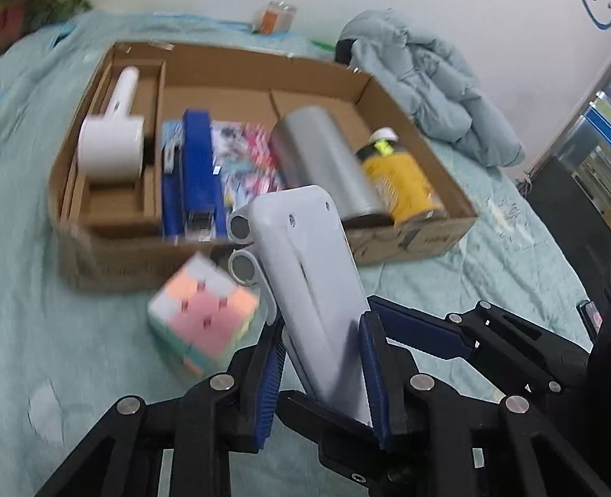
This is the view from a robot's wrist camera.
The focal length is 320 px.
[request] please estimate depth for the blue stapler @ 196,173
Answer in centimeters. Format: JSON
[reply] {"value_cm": 25.0}
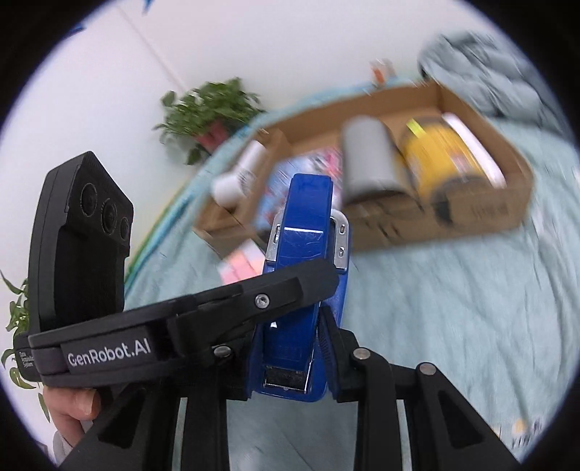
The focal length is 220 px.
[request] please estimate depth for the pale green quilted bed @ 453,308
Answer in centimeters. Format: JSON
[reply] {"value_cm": 16.4}
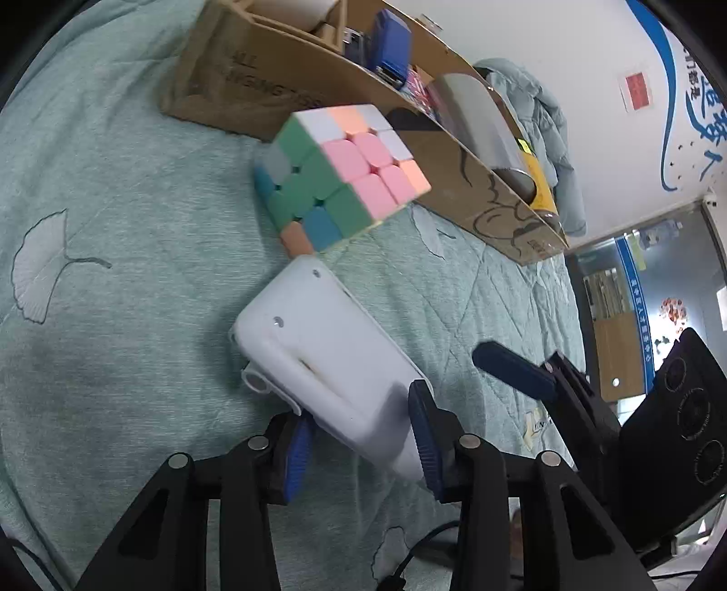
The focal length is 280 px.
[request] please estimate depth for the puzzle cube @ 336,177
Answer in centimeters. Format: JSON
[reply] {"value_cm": 10.4}
